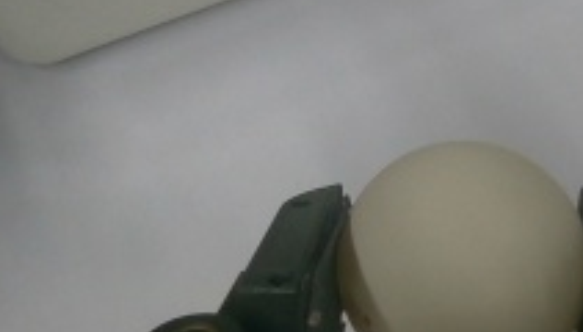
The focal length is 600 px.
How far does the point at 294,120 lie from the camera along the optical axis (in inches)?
10.47

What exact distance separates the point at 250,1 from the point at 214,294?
13.7cm

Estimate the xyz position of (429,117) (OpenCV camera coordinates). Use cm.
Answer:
(6.1, -2.1, 26.0)

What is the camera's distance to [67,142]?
0.272 meters

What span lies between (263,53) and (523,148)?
12.3 centimetres

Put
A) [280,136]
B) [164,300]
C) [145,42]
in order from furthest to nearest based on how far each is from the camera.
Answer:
[145,42]
[280,136]
[164,300]

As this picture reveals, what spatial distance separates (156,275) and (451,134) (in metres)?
0.134

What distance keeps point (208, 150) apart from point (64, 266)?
0.071 meters

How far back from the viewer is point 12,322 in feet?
0.801

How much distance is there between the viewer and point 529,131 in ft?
0.828

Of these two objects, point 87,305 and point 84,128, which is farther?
point 84,128

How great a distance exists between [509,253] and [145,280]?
198 millimetres

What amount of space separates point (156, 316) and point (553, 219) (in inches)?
7.64

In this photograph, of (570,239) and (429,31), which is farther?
(429,31)

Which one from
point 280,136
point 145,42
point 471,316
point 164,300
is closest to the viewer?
point 471,316

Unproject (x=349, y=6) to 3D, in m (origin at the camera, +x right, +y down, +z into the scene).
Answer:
(0.028, -0.074, 0.286)

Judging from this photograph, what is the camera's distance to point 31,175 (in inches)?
10.54

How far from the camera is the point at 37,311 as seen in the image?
0.245 m

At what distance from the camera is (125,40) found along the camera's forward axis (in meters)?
0.289

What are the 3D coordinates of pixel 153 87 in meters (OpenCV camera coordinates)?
(-0.058, -0.034, 0.279)

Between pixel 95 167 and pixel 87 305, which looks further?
pixel 95 167

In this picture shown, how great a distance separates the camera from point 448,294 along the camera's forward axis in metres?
0.068

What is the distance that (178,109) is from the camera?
0.273m
